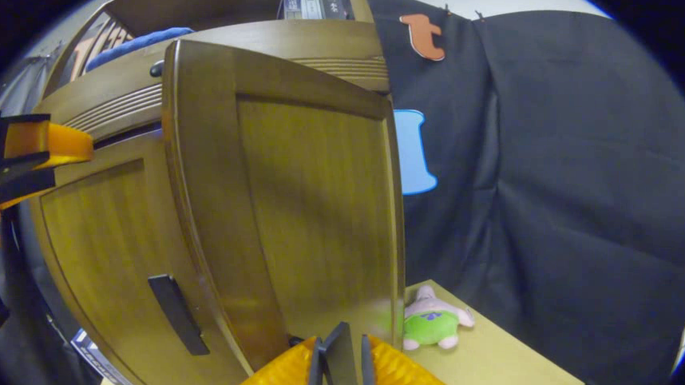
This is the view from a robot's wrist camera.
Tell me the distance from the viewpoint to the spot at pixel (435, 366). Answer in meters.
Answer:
About 0.442 m.
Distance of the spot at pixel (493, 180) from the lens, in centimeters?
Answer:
That's 91.9 cm.
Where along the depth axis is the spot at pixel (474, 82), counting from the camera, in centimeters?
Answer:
I'd say 83.4 cm.
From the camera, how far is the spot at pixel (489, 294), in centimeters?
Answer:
I'd estimate 100.0 cm.
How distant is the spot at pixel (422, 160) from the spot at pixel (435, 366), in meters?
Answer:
About 0.684 m.
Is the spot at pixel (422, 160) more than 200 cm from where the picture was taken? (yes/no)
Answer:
No.
